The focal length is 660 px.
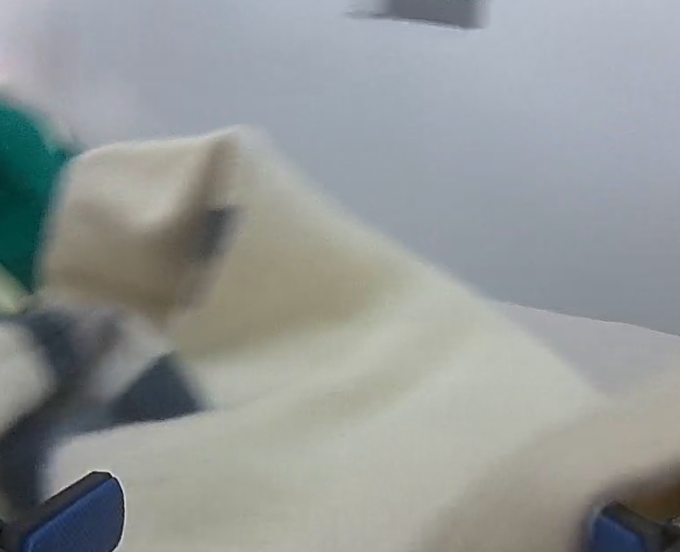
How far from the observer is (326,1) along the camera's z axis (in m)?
1.703

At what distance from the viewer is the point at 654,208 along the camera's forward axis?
5.511 feet

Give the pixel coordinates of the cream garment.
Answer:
[356,391]

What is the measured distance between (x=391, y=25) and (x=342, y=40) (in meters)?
0.136

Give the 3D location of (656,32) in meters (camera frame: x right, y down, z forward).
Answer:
(0.864, -0.687, 1.602)

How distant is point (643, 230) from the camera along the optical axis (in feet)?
5.555

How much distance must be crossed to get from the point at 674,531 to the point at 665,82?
1.835 m

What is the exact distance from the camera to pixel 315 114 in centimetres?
175.5

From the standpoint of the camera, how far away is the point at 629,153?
1666 millimetres

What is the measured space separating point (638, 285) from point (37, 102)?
1.840 m

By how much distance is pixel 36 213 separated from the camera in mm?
413

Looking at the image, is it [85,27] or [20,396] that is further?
[85,27]

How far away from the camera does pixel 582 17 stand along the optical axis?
63.95 inches

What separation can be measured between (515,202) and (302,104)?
2.045 feet

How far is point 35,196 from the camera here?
0.417 meters

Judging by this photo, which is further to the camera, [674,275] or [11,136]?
[674,275]

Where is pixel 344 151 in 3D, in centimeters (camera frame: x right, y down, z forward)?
(1.2, -33.4, 175.9)

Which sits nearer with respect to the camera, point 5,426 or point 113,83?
point 5,426
